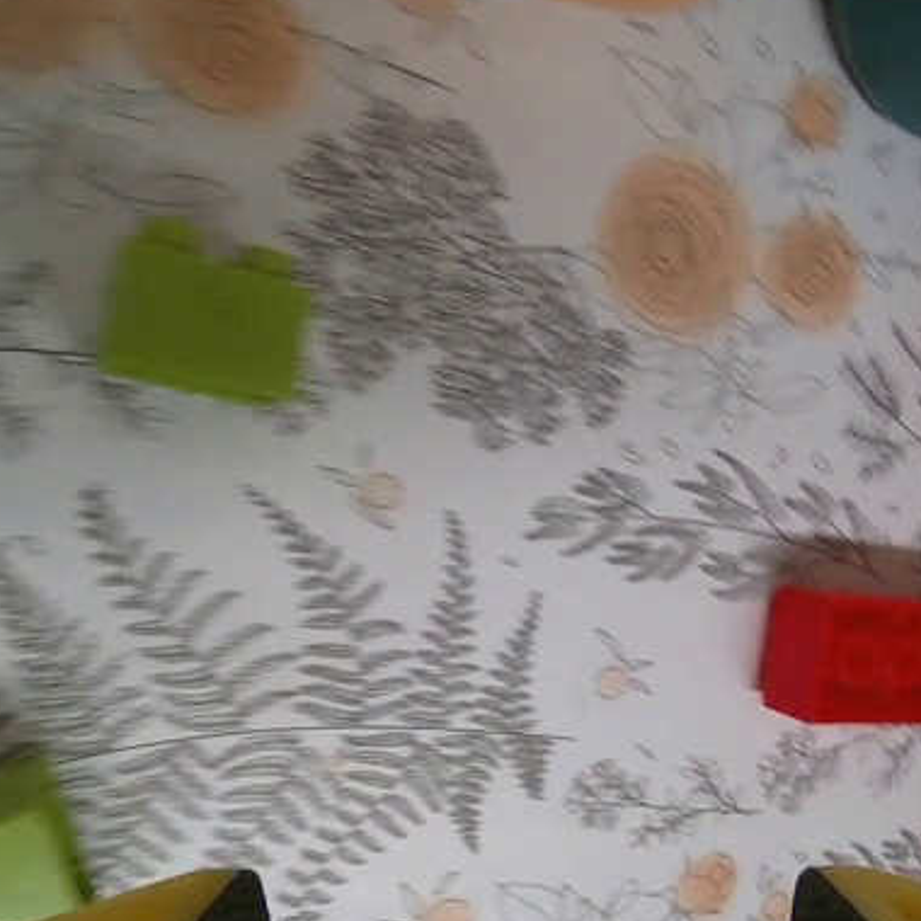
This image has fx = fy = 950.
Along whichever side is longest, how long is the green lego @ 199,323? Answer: Roughly 0.030 meters.
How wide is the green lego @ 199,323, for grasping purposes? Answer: Roughly 0.021 meters.
